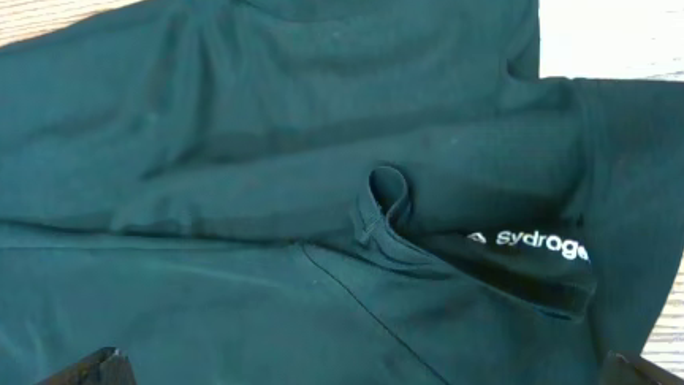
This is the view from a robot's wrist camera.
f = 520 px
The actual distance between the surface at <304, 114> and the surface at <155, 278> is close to 15.9 cm.
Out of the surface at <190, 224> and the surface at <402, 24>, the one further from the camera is the surface at <190, 224>.
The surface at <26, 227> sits 39.8 cm from the camera.
